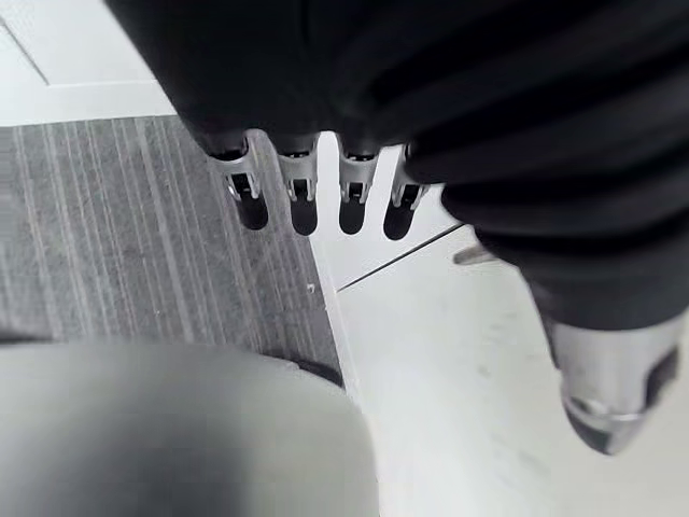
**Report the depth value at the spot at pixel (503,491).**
about 0.269 metres

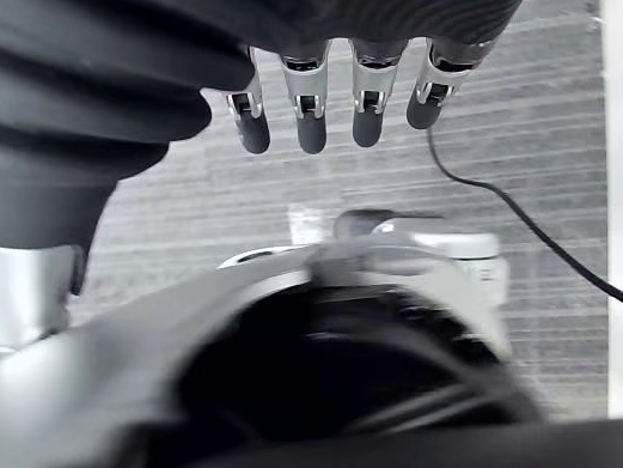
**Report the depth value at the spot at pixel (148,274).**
about 0.753 metres

